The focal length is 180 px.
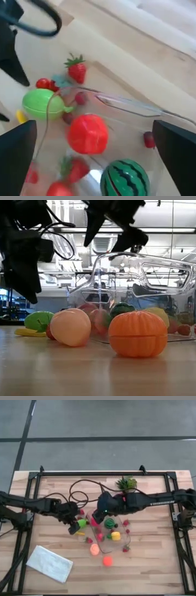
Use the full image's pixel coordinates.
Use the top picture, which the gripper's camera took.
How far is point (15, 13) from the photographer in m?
0.204

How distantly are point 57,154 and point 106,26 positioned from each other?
250mm

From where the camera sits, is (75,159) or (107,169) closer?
(107,169)

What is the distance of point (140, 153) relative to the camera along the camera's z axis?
275 millimetres

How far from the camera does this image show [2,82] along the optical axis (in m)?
0.334

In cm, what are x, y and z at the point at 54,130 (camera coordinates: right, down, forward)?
(-7.4, 5.5, 29.8)

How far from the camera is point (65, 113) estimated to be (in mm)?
285

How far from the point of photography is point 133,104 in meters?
0.296

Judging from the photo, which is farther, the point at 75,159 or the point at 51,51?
the point at 51,51

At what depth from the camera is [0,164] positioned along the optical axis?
0.063 metres

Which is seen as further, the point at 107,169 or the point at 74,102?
the point at 74,102

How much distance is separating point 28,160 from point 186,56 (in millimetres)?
303

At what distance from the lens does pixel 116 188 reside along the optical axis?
21.0 centimetres

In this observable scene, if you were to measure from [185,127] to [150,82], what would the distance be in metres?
0.087

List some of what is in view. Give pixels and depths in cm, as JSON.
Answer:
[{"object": "red fruit", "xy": [86, 133], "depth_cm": 23.5}, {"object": "striped watermelon", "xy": [123, 175], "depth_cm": 21.3}]

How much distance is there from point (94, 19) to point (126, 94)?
6.44 inches

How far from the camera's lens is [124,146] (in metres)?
0.280

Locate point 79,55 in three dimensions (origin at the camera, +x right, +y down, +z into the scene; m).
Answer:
(-0.036, -0.080, 0.331)
